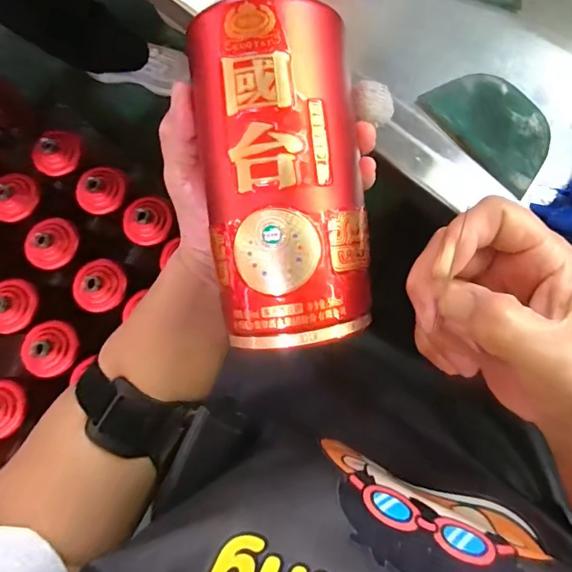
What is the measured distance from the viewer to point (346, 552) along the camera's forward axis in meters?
0.20

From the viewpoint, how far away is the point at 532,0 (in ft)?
1.00

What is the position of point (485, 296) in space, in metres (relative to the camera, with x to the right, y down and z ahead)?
(0.081, 0.004, 0.182)

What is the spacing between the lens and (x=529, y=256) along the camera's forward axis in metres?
0.19

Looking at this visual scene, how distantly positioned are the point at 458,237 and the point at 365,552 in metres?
0.13

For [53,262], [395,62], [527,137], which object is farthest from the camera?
[53,262]

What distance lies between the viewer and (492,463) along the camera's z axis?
332 mm

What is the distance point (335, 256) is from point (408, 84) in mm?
174

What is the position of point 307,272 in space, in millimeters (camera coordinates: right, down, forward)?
(11, -7, 214)

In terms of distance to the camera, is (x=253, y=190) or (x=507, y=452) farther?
(x=507, y=452)

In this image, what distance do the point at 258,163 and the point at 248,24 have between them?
64 mm

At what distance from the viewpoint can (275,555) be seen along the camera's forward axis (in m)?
0.20

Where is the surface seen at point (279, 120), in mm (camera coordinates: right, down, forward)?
(-3, -76, 205)

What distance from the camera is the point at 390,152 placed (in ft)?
0.97

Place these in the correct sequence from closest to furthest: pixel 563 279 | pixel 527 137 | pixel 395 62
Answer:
1. pixel 563 279
2. pixel 527 137
3. pixel 395 62

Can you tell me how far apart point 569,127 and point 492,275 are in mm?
167

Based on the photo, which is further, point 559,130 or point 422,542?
point 559,130

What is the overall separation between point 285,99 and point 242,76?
22 mm

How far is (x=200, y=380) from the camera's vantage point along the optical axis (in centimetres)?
31.3

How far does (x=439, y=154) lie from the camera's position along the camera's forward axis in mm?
295

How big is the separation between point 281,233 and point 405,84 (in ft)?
0.59

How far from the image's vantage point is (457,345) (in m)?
0.20

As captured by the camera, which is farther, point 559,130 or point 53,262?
point 53,262
